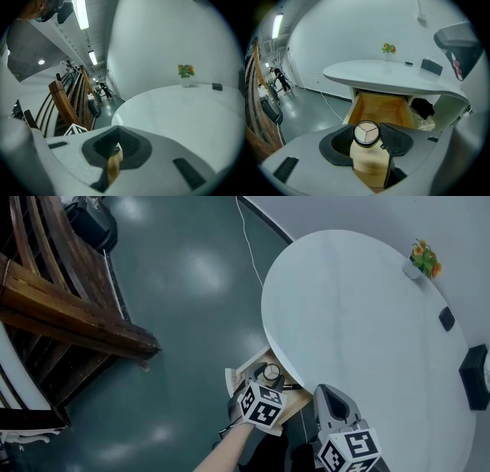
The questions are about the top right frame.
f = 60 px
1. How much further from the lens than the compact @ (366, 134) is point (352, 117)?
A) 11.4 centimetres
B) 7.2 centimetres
A
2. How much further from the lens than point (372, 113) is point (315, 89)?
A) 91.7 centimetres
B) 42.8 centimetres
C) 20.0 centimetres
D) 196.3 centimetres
A
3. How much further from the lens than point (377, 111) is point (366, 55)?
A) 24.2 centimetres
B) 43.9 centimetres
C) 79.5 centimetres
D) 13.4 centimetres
A
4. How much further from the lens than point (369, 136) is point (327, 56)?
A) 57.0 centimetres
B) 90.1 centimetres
A
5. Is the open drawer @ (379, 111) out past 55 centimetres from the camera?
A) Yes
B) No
B
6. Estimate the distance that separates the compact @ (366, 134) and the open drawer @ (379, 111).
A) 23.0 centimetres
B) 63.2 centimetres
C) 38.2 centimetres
A
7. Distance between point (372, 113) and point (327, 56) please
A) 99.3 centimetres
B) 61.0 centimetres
A
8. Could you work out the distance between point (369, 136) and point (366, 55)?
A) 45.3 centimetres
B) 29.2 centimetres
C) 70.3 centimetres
C
